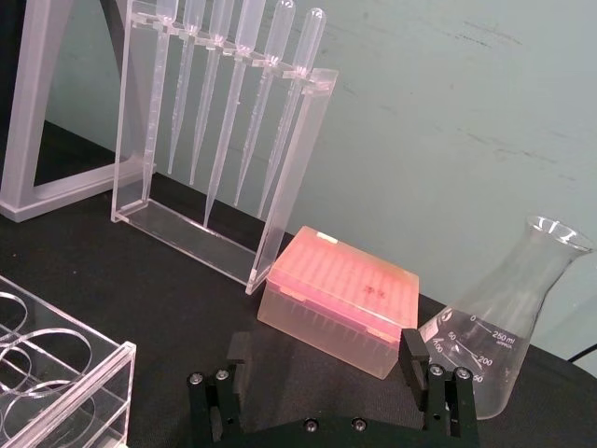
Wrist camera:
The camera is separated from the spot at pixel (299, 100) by 27cm.
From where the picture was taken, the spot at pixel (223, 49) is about 26cm away.
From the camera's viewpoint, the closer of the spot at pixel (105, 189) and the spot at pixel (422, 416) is the spot at pixel (422, 416).
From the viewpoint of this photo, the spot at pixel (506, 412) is 29cm away.
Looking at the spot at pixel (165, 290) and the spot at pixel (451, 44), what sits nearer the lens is the spot at pixel (165, 290).
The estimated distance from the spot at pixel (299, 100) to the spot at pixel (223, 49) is 7cm.
